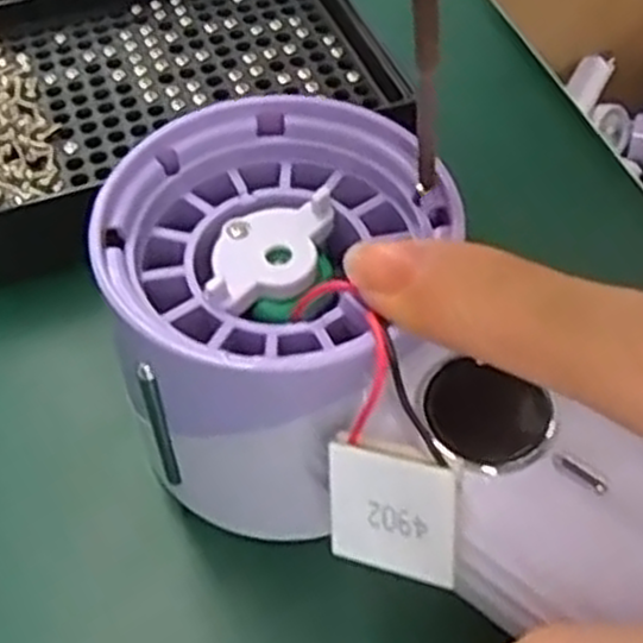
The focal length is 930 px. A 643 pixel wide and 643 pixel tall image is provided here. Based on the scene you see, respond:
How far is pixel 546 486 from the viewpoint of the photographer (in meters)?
0.144

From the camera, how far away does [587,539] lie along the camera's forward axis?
0.140 meters

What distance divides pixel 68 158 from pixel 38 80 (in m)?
0.032

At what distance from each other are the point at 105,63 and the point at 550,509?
17.4 cm

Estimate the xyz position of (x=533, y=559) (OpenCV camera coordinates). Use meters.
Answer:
(0.031, 0.034, 0.140)

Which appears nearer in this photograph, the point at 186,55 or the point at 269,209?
the point at 269,209

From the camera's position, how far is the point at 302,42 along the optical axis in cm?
25.6

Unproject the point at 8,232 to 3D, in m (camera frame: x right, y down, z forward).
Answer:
(-0.071, -0.020, 0.209)

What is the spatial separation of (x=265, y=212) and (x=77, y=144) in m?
0.083

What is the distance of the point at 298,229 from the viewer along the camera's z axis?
16.8 centimetres

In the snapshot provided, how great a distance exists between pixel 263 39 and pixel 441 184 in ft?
0.386

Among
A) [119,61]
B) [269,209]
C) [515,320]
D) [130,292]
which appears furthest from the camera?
[119,61]

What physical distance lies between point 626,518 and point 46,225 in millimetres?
139

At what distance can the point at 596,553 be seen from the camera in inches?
5.47

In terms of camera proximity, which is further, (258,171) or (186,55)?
(186,55)

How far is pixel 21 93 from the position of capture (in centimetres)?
24.1

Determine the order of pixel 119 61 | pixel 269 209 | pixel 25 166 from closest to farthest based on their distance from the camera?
pixel 269 209 → pixel 25 166 → pixel 119 61

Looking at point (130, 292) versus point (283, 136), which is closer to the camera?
point (130, 292)

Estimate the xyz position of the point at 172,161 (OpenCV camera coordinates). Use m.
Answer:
(-0.028, -0.030, 0.170)

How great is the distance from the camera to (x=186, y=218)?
0.570 ft

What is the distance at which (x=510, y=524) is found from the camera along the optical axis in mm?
143

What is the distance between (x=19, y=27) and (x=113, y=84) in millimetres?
40

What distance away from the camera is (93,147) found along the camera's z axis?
9.07 inches
